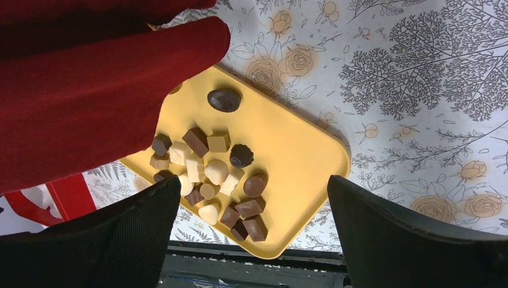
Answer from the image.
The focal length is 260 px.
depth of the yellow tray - 29 centimeters
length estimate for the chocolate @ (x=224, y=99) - 4 centimeters
